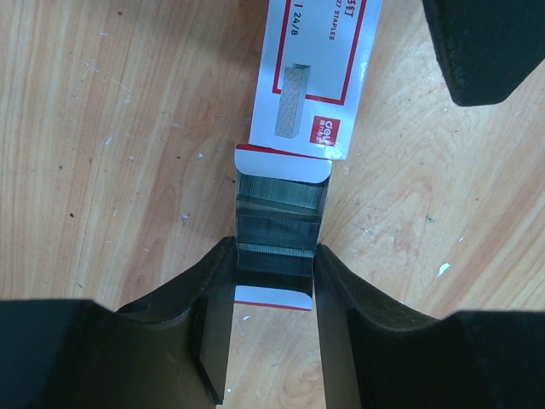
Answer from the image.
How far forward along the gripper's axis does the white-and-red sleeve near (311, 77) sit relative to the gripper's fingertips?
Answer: 31mm
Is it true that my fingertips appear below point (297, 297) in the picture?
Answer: No
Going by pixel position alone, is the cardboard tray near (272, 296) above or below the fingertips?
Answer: Below
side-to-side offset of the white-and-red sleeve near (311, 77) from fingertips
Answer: Right: 12mm
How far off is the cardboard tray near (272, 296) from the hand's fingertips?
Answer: 21mm
